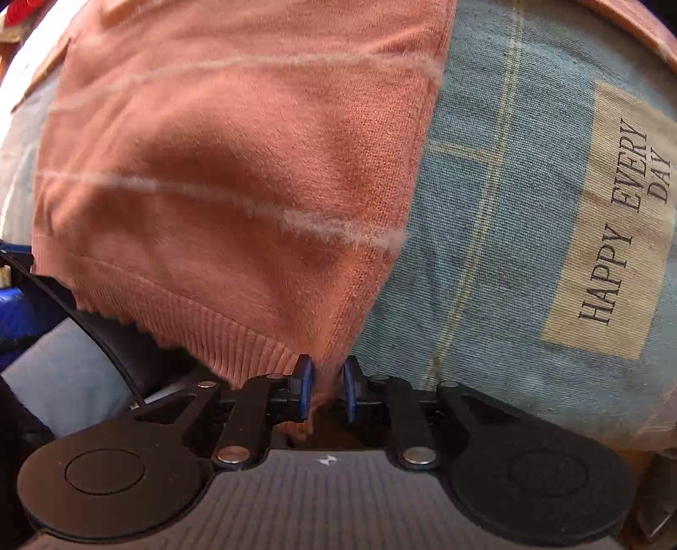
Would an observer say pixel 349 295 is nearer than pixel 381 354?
Yes

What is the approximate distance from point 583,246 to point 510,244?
44 millimetres

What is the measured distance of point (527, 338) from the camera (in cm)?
14.3

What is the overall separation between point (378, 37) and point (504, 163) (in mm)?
96

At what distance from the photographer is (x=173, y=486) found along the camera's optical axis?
0.142 ft

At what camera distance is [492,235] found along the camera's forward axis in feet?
0.467

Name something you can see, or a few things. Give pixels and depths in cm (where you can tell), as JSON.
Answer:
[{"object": "bedcover", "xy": [508, 212], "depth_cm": 13.7}, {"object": "black cable", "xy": [106, 351]}]

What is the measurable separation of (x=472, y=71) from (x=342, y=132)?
0.087 metres

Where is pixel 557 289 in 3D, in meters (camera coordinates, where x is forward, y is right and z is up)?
(0.132, 0.119, 0.001)

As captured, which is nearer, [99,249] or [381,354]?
[381,354]

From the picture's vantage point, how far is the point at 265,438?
66 mm

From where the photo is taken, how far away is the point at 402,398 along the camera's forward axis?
86mm

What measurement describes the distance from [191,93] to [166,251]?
0.364ft

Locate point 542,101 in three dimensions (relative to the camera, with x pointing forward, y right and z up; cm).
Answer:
(11.7, 11.5, 10.2)

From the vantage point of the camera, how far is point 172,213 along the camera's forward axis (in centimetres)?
19.3

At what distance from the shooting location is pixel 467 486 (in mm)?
44

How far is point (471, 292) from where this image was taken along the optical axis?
151 millimetres

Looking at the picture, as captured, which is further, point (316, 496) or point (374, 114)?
point (374, 114)
